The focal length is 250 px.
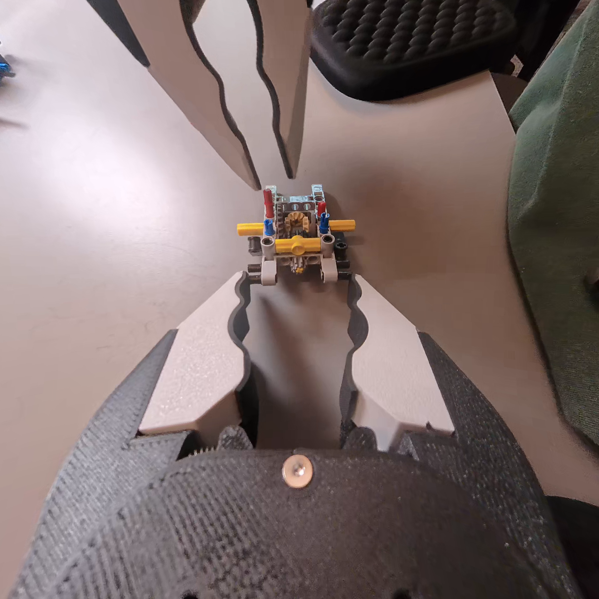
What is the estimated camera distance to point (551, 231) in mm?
143

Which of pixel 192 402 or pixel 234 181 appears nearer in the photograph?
pixel 192 402

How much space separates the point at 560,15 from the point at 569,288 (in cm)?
90.4

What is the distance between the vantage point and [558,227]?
0.459 feet

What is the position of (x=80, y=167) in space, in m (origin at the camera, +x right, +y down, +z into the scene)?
(-0.166, -0.100, 0.191)

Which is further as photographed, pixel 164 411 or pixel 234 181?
pixel 234 181

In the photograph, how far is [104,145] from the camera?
0.649 feet

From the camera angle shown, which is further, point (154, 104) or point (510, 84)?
point (510, 84)

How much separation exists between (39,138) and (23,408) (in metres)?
0.205

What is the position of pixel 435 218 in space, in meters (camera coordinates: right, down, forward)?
(0.096, -0.058, 0.178)

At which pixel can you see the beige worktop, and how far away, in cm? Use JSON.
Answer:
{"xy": [97, 226], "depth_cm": 17.4}

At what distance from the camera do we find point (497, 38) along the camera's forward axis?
0.700ft

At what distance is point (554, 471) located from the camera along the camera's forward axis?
12.8 cm

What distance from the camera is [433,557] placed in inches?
1.58

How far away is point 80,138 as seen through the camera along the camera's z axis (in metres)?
0.200

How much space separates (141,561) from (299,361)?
4.31 inches

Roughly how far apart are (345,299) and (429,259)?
64 mm

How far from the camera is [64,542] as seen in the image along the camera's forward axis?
1.74 inches
